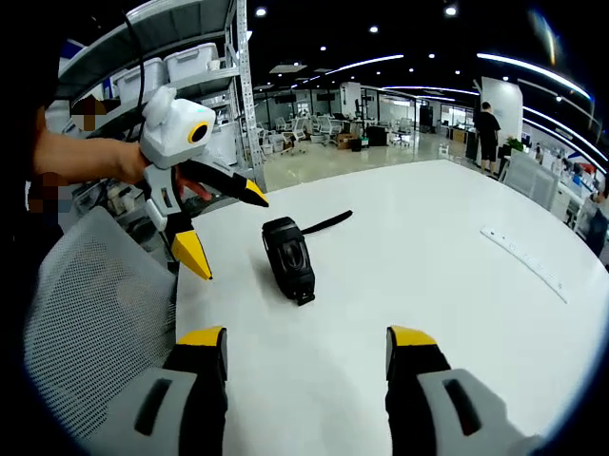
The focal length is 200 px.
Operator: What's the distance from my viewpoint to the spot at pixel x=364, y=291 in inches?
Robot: 9.8 in
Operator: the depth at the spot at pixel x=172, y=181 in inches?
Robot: 6.7 in
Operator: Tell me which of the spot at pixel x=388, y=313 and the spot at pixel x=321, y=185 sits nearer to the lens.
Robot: the spot at pixel x=388, y=313
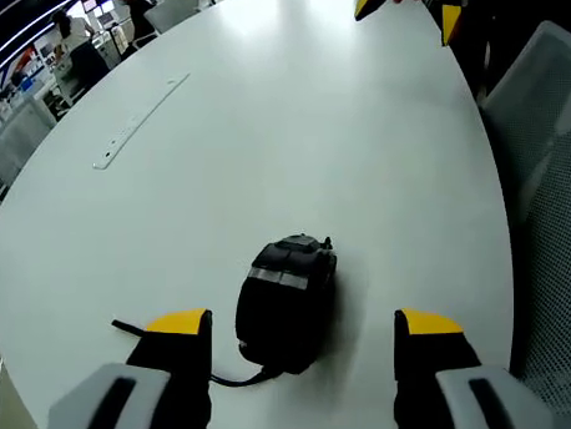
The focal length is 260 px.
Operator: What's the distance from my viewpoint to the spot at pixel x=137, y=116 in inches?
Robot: 18.3 in
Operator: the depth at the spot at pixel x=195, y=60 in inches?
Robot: 22.9 in
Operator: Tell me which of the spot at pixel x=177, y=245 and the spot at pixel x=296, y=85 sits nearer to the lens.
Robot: the spot at pixel x=177, y=245
